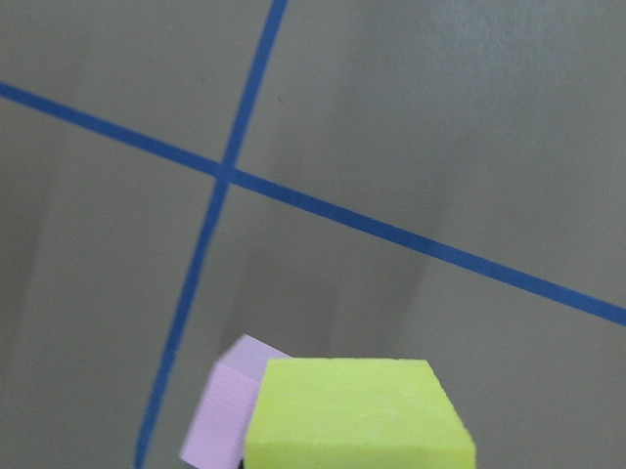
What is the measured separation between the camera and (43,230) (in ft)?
1.19

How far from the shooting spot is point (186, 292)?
1.145ft

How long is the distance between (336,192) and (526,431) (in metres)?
0.21

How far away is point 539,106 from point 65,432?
437 millimetres

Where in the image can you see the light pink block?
[226, 415]

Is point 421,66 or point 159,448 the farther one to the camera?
point 159,448

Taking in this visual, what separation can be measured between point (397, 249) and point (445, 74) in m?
0.13

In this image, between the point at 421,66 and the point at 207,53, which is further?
the point at 207,53

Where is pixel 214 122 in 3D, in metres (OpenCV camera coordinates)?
(-0.075, -0.084, 0.343)

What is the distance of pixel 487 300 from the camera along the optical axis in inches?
12.38

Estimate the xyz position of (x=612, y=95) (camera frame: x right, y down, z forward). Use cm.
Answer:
(20.0, -9.2, 30.0)

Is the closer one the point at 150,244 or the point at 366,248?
the point at 366,248

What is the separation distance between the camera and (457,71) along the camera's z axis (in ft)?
1.03

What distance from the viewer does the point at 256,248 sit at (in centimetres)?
34.0

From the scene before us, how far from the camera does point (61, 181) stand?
361 millimetres

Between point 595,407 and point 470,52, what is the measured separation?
259 millimetres

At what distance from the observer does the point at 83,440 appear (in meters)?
0.36

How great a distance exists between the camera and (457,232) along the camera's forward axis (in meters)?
0.32
